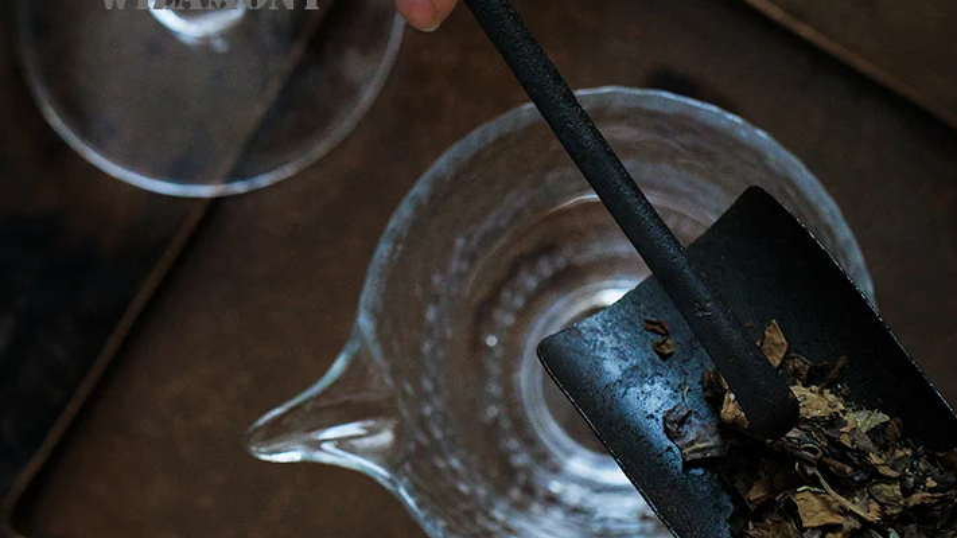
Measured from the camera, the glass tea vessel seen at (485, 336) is 380mm away.
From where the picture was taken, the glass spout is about 344mm away.
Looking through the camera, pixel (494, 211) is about 367mm away.
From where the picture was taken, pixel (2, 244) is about 385mm away.
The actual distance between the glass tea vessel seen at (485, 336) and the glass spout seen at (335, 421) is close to 48mm.
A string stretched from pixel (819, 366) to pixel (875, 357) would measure 10mm.
